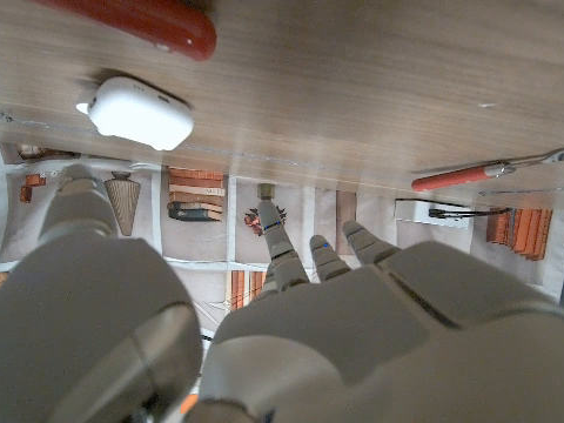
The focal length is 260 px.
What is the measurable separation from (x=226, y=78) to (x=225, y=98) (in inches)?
1.00

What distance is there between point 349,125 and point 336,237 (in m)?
0.48

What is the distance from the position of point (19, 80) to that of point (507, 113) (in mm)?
289

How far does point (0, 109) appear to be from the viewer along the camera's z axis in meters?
0.24

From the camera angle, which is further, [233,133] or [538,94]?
[233,133]

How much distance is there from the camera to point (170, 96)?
16.2 centimetres

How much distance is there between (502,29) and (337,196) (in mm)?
566

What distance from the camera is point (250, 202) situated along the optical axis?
607 mm

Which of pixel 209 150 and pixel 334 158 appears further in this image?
pixel 209 150

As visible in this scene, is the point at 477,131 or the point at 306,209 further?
the point at 306,209

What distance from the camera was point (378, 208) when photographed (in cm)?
67.3

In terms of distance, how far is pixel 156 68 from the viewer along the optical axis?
12.8cm

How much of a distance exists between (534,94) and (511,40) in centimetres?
4.7

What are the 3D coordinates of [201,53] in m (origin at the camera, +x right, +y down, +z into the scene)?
(-0.027, -0.048, 0.085)

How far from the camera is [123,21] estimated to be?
7.4 cm

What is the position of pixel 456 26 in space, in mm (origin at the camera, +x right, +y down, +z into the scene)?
(52, -52, 87)

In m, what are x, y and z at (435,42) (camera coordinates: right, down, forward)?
(0.051, -0.052, 0.095)

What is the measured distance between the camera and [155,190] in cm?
55.4

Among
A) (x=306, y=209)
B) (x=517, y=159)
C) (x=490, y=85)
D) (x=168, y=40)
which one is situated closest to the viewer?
(x=168, y=40)

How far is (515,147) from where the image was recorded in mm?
198

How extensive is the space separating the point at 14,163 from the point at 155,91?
2.027 ft

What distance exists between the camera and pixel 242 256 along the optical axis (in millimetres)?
606

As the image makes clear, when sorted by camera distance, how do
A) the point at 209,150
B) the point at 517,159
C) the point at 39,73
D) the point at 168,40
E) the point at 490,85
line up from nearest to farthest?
the point at 168,40
the point at 490,85
the point at 39,73
the point at 517,159
the point at 209,150
